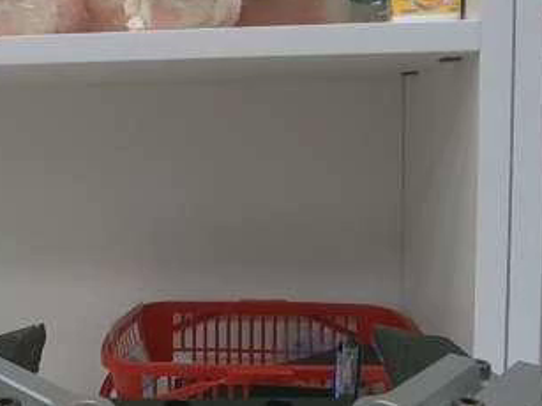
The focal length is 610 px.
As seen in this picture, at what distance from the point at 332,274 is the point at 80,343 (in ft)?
0.80

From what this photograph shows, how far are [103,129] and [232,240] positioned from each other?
15.5 cm

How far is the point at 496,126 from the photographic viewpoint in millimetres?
362

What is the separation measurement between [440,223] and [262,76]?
0.17 m

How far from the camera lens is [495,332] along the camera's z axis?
381 millimetres

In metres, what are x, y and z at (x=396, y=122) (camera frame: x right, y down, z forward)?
(0.105, -0.071, 0.546)

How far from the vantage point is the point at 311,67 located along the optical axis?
0.43m

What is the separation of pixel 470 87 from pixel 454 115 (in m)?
0.03

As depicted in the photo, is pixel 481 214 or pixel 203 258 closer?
pixel 481 214

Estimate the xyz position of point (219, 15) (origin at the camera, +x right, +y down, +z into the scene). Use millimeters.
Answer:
(-32, -115, 365)

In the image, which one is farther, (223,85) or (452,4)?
(223,85)

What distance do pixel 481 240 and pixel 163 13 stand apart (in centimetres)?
22.9

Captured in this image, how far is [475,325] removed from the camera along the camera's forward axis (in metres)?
0.38

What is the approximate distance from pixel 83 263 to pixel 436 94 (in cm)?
34.0

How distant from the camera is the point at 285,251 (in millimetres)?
561

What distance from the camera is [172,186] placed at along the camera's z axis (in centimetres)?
55.2

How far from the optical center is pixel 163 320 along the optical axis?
55.3 cm

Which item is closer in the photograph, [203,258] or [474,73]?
[474,73]

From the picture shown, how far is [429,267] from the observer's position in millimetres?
470

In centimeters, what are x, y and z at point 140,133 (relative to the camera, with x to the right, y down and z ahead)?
(-12.0, -6.4, 54.5)

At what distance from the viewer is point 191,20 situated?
36.2 cm
